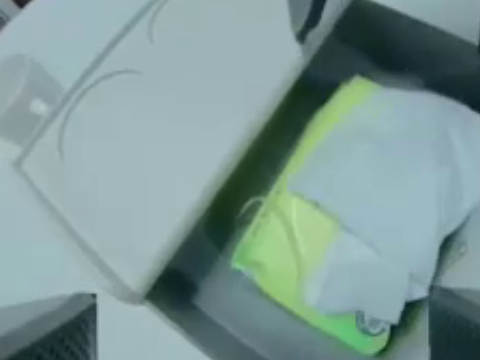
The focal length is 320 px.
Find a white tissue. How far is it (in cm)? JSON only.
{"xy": [418, 196], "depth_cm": 13.5}
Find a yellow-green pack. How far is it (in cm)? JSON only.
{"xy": [298, 247], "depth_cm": 14.9}
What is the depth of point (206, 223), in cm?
22.8
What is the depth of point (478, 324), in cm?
5.9
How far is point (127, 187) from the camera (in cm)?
18.0
